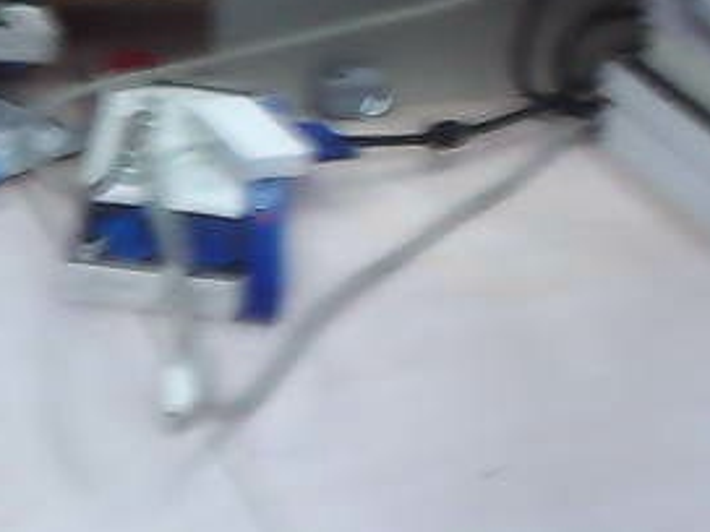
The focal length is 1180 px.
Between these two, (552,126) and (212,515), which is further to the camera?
(552,126)

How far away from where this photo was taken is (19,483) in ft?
1.38

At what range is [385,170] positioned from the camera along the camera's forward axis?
0.67 m

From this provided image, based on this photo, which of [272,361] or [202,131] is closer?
[272,361]

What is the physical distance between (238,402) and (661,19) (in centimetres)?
36.9

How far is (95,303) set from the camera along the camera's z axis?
20.46 inches

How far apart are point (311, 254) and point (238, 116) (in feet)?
0.28

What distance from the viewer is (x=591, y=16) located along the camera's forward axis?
758 millimetres

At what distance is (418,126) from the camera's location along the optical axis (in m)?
0.72

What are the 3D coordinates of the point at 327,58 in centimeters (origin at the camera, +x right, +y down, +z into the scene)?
(-1.7, -12.0, 70.4)

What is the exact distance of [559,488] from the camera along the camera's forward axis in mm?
470

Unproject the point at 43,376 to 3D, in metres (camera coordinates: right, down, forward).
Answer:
(-0.127, 0.045, 0.473)

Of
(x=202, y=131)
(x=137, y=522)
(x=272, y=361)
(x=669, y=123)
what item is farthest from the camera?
(x=669, y=123)

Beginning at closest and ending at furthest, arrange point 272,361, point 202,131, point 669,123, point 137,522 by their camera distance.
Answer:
1. point 137,522
2. point 272,361
3. point 202,131
4. point 669,123

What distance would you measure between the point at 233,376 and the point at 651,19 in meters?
0.36

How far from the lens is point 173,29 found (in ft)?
2.33

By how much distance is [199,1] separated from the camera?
707mm

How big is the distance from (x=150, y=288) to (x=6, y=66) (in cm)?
21.3

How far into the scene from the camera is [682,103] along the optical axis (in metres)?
0.69

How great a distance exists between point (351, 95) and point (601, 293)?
0.659 ft

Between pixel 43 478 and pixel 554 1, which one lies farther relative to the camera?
pixel 554 1

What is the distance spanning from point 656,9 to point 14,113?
1.199 ft

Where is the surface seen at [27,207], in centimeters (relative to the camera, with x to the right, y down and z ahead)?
(-16.2, -2.9, 57.8)
